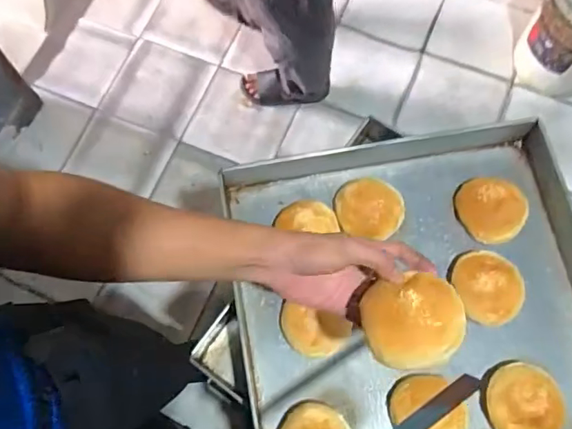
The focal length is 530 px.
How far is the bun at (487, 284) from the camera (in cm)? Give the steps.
Edge pixels: (449, 282), (524, 282)
True span ≈ 9.8 cm
Span in pixels = 524 - 449 = 75 px
Depth = focal length × true span / span in pixels = 530 × 9.8 / 75 = 69.3 cm
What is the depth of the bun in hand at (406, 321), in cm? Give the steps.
Edge pixels: (360, 321), (467, 321)
True span ≈ 9.7 cm
Span in pixels = 467 - 360 = 107 px
Depth = focal length × true span / span in pixels = 530 × 9.7 / 107 = 48.0 cm
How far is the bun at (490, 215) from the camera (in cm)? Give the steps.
Edge pixels: (454, 211), (528, 211)
True span ≈ 10.2 cm
Span in pixels = 528 - 454 = 74 px
Depth = focal length × true span / span in pixels = 530 × 10.2 / 74 = 73.1 cm
